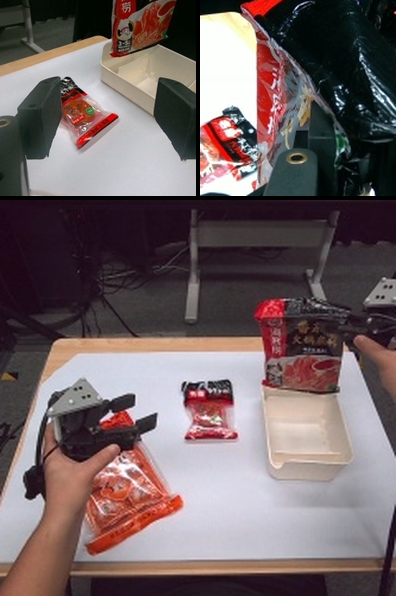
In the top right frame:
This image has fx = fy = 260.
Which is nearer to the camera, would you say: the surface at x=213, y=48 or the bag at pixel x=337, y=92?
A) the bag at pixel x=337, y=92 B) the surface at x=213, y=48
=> A)
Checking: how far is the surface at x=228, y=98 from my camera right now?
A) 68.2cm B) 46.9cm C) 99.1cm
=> B)
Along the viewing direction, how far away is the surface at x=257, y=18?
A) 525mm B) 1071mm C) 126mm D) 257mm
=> C)
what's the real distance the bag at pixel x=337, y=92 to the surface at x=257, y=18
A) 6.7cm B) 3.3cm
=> A)
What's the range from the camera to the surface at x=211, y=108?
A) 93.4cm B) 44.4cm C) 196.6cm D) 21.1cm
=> B)
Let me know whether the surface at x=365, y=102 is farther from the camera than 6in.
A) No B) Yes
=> A)
